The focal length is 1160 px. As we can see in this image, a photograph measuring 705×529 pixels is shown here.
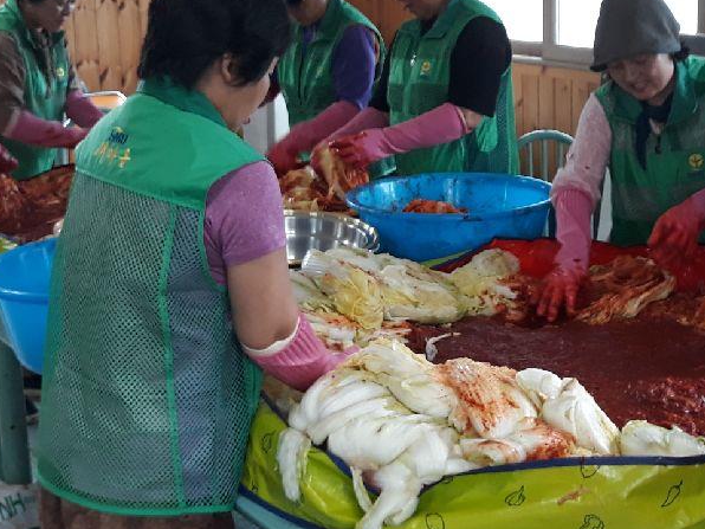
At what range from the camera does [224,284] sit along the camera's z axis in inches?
63.6

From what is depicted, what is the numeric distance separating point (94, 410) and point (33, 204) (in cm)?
152

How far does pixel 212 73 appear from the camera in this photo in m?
1.60

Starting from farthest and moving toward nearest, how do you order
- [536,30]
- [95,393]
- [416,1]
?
[536,30], [416,1], [95,393]

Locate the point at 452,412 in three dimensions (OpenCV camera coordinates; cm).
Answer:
(13, 19, 154)

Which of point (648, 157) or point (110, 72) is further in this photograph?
point (110, 72)

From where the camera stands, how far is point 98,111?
4.11 m

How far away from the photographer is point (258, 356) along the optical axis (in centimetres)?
164

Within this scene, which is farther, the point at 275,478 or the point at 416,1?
the point at 416,1

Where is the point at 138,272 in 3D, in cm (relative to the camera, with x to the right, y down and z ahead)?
(-28, 1, 159)

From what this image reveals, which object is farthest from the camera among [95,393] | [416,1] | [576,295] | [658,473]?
[416,1]

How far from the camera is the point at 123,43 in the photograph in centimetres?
628

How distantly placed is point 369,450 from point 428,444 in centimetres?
8

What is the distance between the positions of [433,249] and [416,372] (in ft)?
2.60

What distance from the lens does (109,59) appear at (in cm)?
624

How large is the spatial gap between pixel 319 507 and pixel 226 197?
1.38ft

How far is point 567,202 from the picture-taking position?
246 cm

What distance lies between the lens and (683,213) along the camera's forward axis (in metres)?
2.25

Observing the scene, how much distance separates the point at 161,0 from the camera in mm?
1587

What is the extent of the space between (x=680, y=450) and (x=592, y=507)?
144 millimetres

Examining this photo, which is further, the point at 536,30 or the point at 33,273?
the point at 536,30

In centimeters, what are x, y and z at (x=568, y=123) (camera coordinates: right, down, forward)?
(96, -63, 511)

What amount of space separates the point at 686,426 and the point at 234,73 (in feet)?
2.59
